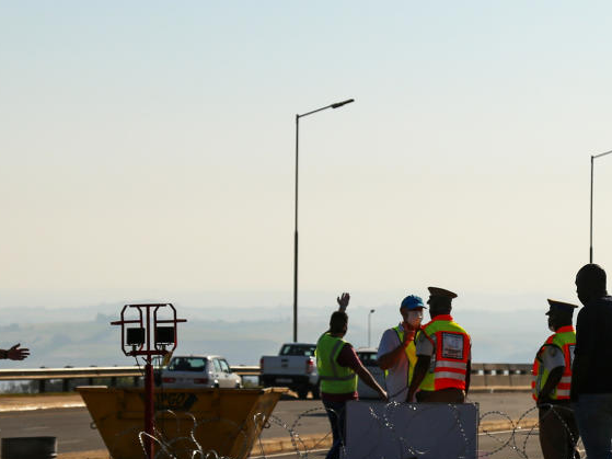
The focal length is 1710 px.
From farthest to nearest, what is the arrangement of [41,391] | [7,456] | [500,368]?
[500,368]
[41,391]
[7,456]

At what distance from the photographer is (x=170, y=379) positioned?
4459 cm

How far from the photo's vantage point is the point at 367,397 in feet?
61.2

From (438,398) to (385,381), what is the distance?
91 cm

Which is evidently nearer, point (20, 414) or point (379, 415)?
point (379, 415)

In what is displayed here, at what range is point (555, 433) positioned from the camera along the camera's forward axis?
14.4 metres

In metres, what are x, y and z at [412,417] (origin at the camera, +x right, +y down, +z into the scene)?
(0.83, 1.47, 13.34)

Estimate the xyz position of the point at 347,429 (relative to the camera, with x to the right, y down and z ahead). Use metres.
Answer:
(0.33, 1.58, 13.47)

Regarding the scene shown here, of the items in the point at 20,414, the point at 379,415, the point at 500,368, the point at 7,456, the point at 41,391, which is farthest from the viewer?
the point at 500,368

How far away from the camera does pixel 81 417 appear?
37.5m

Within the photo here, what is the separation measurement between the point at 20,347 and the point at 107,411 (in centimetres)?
454

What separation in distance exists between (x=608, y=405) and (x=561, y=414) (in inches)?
111

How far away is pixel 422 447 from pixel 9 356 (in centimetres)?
359

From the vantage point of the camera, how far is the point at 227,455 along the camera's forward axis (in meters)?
18.8

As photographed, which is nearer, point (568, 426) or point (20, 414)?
point (568, 426)

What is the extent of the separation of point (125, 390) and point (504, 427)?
13.6 m

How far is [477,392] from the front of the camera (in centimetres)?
6035

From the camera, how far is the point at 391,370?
15196mm

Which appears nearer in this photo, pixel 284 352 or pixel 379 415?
pixel 379 415

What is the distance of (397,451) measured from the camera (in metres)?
13.3

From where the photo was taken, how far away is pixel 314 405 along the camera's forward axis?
4730cm

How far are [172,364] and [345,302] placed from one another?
32.3 metres

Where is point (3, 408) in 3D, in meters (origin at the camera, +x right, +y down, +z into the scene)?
(-7.13, 4.22, 40.86)
